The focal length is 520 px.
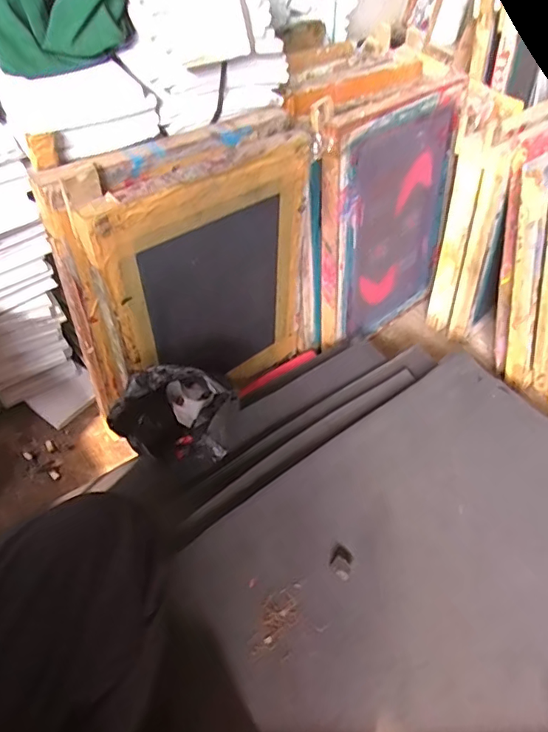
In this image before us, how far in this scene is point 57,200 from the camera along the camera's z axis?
581 millimetres

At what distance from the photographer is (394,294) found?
1.077 metres

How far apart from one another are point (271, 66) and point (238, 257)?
0.841ft

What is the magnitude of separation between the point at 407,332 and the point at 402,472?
46.2 cm

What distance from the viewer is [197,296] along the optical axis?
0.754 meters

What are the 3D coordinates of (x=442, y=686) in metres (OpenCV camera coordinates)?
(0.190, 0.360, 0.583)

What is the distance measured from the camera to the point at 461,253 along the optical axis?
3.309 ft

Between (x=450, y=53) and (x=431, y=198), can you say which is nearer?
(x=431, y=198)

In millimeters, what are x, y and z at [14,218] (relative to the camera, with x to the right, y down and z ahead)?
(-351, -199, 702)

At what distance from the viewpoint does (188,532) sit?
0.651 m

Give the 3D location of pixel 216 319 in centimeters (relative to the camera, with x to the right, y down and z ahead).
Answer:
(-9.0, -7.3, 81.7)

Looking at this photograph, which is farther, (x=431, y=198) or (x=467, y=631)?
(x=431, y=198)

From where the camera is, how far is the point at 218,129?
69.1 cm

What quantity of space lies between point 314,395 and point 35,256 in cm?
47.8

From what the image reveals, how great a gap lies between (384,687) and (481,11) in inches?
56.99

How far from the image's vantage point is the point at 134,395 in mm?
686

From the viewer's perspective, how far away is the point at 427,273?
3.723ft

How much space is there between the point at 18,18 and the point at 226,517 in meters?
0.609

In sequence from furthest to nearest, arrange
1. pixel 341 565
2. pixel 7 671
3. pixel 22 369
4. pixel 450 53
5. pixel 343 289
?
pixel 450 53
pixel 343 289
pixel 22 369
pixel 341 565
pixel 7 671

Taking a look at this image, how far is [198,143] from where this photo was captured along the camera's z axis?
665 mm

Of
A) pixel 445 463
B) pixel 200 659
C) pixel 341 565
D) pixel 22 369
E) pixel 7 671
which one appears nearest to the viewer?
pixel 7 671

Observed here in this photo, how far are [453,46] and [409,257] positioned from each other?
2.776ft

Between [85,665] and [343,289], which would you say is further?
[343,289]
